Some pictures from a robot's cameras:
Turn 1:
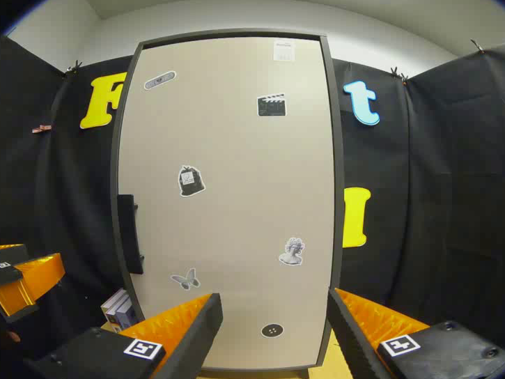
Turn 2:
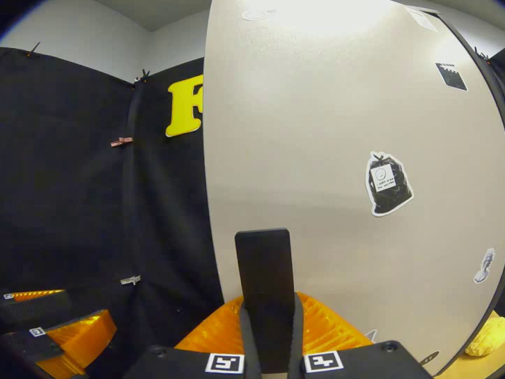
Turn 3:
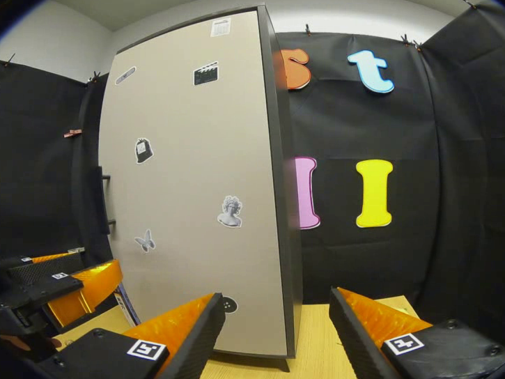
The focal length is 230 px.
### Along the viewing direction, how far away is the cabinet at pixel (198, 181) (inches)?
Approximately 13.1 inches

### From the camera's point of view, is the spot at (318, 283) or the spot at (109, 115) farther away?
The spot at (318, 283)

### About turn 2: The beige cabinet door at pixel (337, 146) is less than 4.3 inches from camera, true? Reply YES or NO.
NO

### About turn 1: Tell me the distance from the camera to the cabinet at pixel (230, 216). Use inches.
Approximately 12.7 inches

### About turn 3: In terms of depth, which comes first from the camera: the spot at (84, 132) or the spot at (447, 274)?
The spot at (447, 274)

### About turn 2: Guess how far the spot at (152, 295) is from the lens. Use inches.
Approximately 30.9 inches

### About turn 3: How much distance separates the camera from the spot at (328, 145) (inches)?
Approximately 30.7 inches

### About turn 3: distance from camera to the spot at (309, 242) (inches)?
Approximately 33.1 inches

